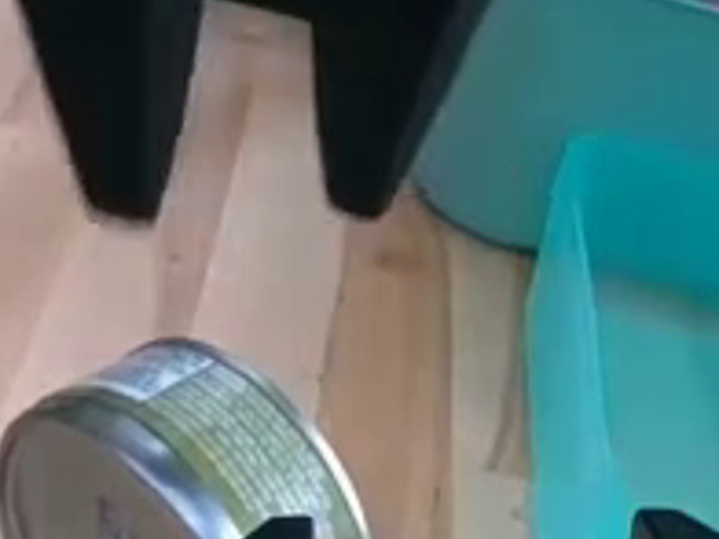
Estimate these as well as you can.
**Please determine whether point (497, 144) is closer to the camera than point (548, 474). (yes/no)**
No

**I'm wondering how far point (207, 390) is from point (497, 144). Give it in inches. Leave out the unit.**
8.7

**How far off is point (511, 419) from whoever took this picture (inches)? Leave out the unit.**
15.2

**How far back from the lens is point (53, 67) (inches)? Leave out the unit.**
6.6

